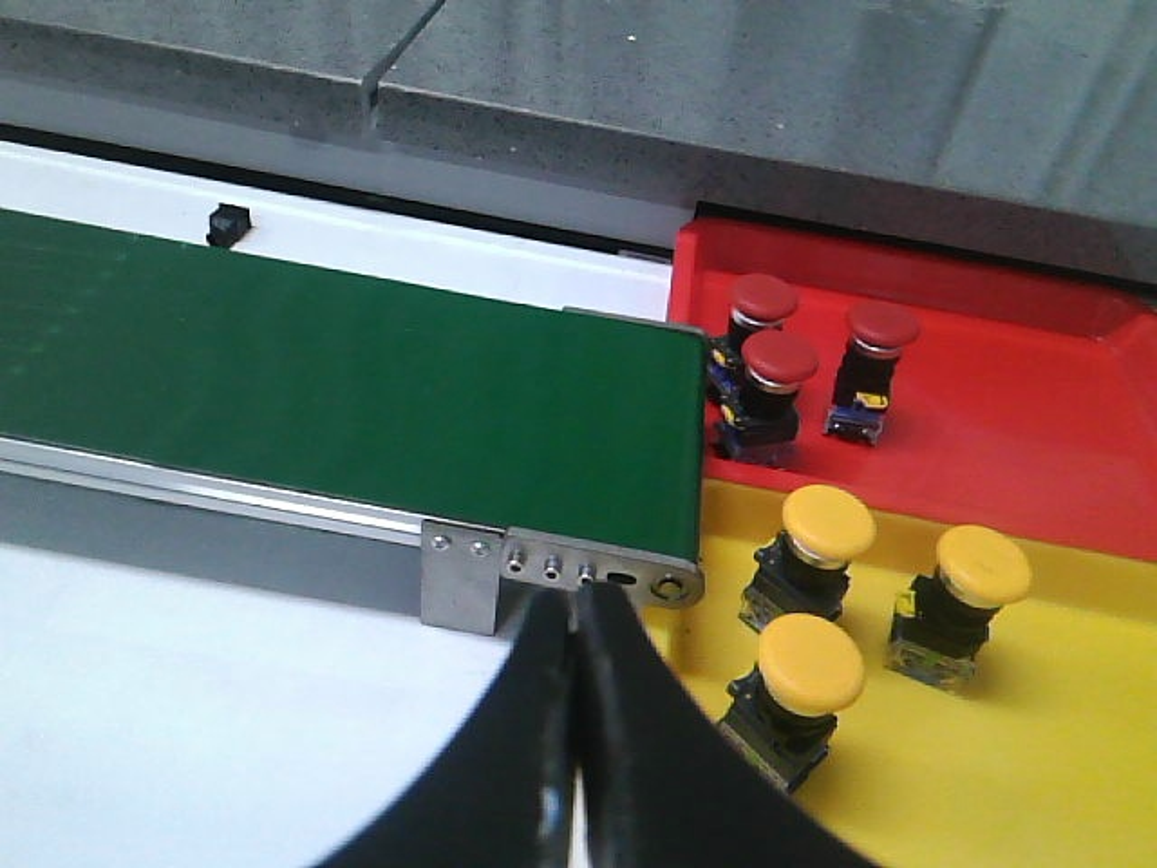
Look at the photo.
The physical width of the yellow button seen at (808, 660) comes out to 0.04 m.
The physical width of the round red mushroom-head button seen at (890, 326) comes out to 0.04 m.
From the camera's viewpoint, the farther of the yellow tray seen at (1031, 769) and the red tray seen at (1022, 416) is the red tray.
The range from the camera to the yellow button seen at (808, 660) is 0.31 m.
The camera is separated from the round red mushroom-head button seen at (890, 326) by 0.47 m.
